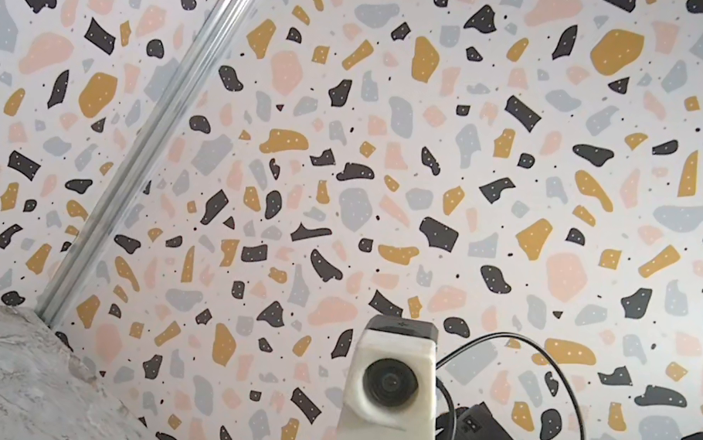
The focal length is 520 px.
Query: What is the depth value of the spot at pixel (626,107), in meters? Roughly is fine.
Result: Close to 0.80 meters.
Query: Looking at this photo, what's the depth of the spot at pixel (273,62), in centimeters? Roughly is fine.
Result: I'd say 85 centimeters.
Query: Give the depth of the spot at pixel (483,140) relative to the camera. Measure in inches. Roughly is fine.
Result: Roughly 32 inches from the viewpoint.
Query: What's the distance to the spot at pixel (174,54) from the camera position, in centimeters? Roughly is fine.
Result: 81 centimeters, roughly.
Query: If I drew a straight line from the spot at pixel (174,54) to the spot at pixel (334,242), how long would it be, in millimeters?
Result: Estimated: 353 millimeters.
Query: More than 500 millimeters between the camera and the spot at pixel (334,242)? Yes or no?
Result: yes
